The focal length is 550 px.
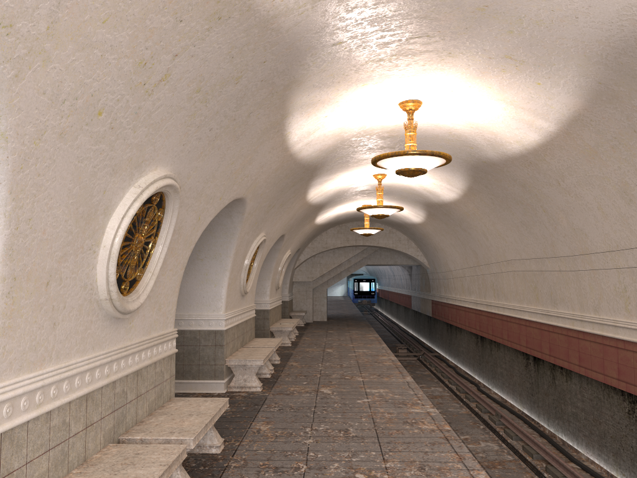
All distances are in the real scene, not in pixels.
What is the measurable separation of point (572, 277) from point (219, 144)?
6.27 m

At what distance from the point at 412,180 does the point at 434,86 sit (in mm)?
5710

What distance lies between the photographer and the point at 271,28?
13.1 feet

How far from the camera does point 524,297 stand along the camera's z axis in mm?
11091

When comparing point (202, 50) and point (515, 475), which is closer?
point (202, 50)

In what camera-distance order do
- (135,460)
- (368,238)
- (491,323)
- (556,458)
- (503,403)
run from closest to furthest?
(135,460), (556,458), (503,403), (491,323), (368,238)

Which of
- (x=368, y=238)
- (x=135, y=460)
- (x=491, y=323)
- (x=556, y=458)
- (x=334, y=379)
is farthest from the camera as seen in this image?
(x=368, y=238)

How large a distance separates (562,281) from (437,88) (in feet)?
14.7

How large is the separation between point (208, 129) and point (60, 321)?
202 cm

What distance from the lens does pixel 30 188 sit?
2.82 m

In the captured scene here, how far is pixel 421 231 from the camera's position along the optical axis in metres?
18.2

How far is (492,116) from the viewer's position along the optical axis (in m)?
7.01

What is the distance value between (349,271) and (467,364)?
823cm

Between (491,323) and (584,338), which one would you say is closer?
(584,338)

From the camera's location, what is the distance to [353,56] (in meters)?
5.24

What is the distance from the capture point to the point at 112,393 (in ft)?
14.2

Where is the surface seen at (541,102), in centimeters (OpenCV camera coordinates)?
(246, -151, 609)

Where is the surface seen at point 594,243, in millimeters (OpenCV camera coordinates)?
(3847, 65, 7693)

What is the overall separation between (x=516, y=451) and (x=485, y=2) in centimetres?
762

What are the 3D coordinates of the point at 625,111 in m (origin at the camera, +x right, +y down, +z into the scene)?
(2.96, -1.23, 5.31)

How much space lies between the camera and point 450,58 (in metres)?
5.59

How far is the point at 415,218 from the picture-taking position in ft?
55.0

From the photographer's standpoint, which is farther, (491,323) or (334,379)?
(491,323)
